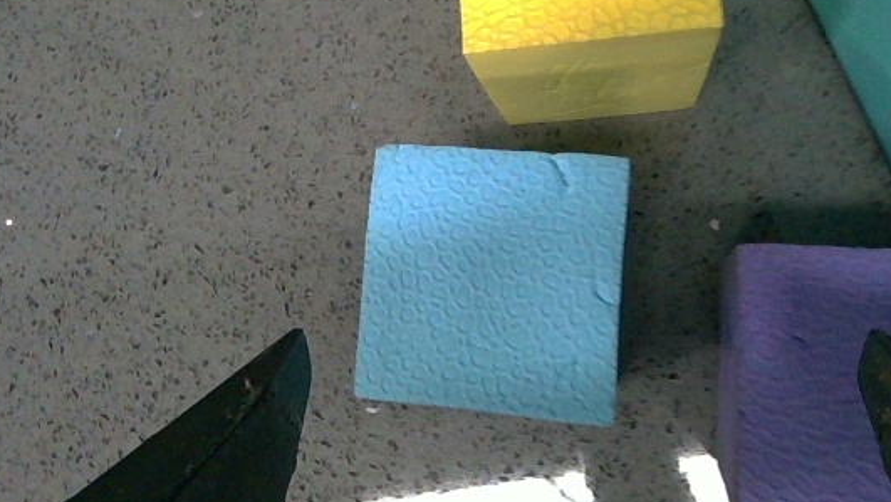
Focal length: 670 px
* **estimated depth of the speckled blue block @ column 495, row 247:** 14.5 cm
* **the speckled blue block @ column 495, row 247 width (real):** 5.6 cm
